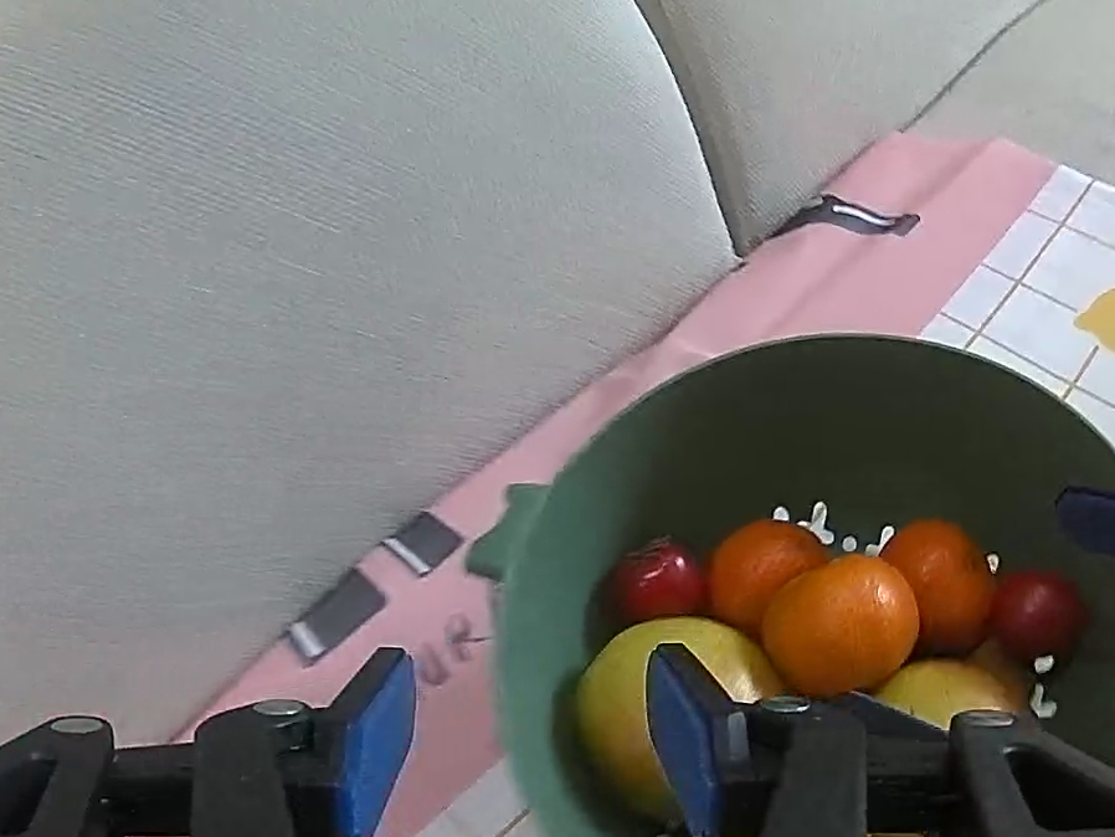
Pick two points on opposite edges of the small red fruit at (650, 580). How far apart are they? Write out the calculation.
Actual span ~ 3.1 cm
Opposite edges: (609, 586), (701, 573)
Span in pixels = sqrt((701 - 609)**2 + (586 - 573)**2) = 93 px
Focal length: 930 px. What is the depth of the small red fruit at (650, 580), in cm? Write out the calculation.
Depth = focal length * actual span / span in pixels = 930 * 3.1 / 93 = 31.0 cm
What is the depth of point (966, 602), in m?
0.266
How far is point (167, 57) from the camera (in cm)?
30.7
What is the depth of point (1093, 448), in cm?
24.1
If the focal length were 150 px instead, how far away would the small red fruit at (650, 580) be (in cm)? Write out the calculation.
Depth = focal length * actual span / span in pixels = 150 * 3.1 / 93 = 5.0 cm
